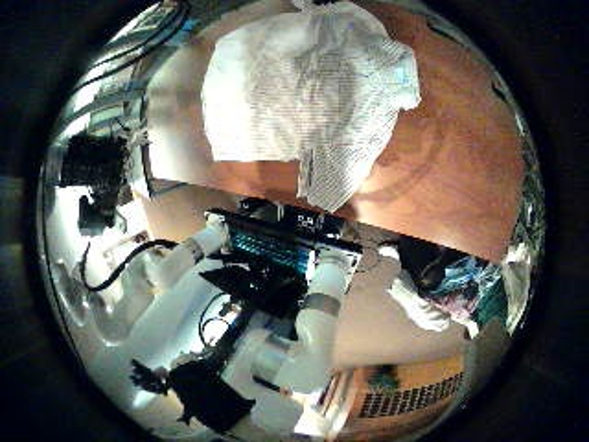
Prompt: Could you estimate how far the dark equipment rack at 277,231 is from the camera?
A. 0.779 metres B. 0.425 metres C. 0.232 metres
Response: B

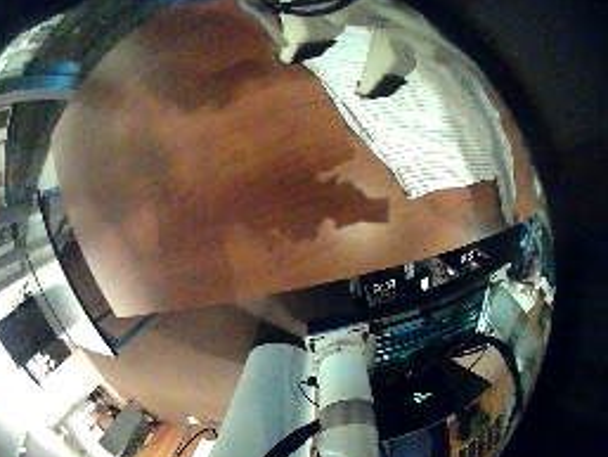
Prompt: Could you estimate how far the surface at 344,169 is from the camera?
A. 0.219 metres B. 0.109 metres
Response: A

